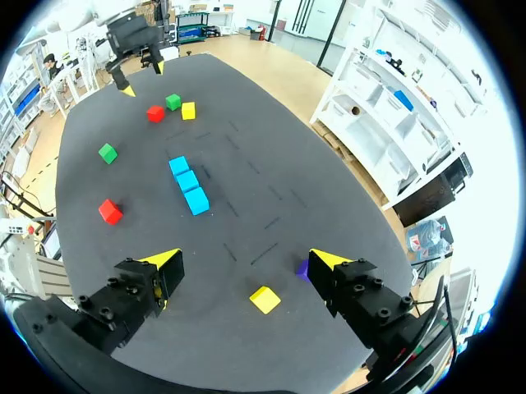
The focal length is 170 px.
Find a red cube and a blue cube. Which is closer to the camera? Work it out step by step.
Red cube: at (108, 209), depth ~ 21.8 cm
Blue cube: at (196, 199), depth ~ 25.8 cm
Comparison: 21.8 < 25.8
Closer to the camera: red cube
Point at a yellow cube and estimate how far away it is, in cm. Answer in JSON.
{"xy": [264, 299], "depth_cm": 20.5}
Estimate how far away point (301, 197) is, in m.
0.323
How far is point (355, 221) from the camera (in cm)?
32.0
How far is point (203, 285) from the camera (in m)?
0.227
